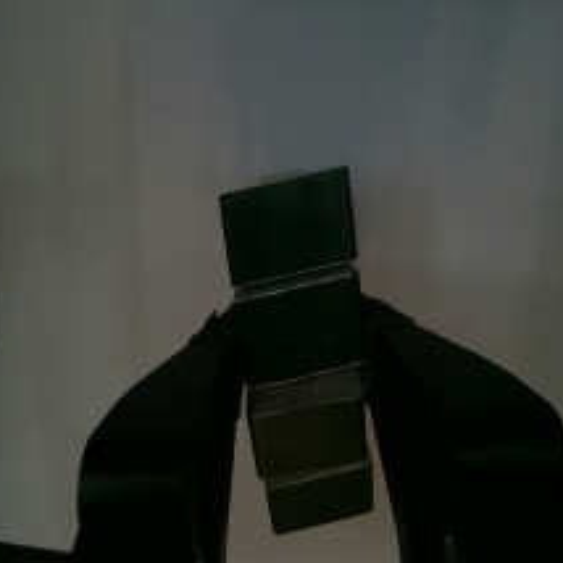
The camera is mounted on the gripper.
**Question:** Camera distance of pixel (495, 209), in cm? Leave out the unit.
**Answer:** 17.5

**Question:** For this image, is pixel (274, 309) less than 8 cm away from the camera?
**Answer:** no

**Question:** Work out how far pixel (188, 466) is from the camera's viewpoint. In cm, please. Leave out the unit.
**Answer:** 7.1

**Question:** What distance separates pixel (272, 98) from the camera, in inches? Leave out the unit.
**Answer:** 6.9

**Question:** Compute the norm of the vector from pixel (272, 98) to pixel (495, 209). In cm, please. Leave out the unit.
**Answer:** 10.2

